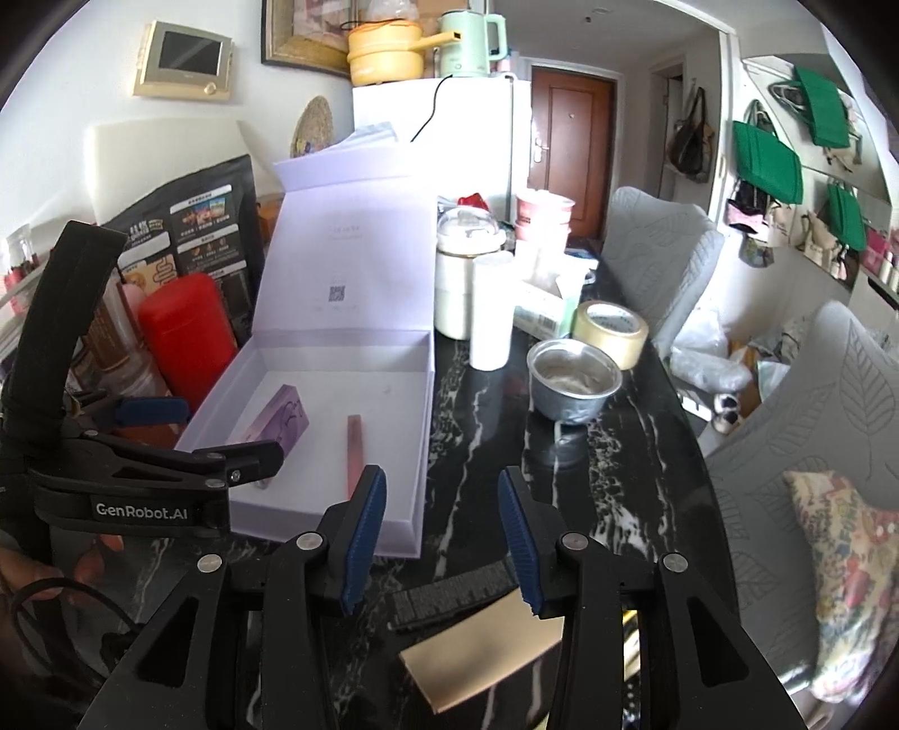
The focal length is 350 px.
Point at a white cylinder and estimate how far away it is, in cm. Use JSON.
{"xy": [492, 309], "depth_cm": 36.1}
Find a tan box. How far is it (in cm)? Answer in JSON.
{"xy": [484, 646], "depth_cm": 15.4}
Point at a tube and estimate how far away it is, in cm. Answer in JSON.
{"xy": [354, 444], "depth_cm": 30.3}
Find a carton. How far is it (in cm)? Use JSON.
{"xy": [281, 419], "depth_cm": 29.0}
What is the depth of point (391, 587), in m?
0.22
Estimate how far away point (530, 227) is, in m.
0.44
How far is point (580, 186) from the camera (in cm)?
308.0
